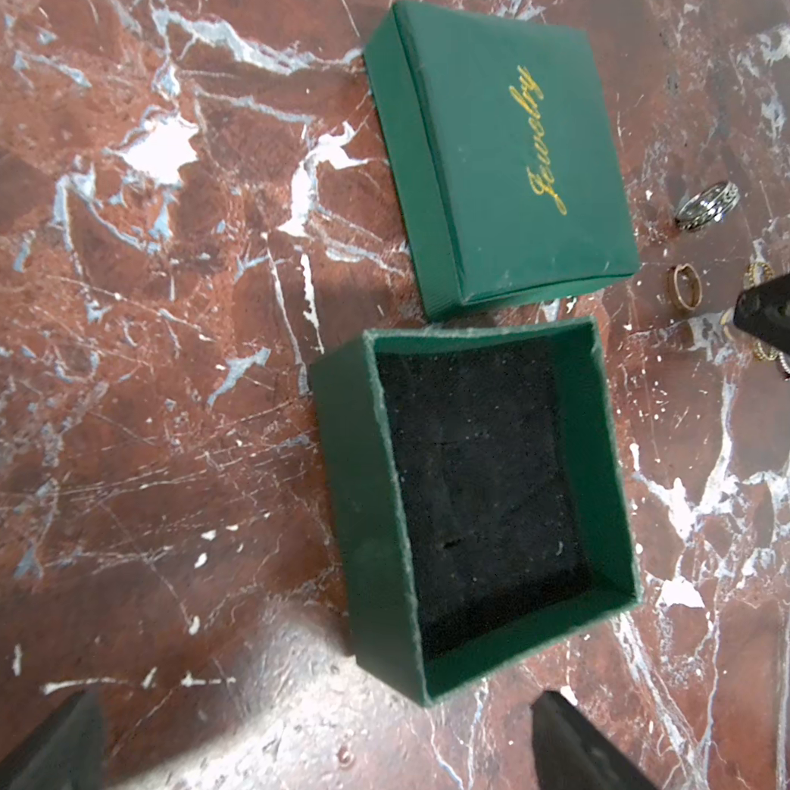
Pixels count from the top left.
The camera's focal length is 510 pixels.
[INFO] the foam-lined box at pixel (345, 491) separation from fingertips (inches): 2.1
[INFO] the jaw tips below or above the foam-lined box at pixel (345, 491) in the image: below
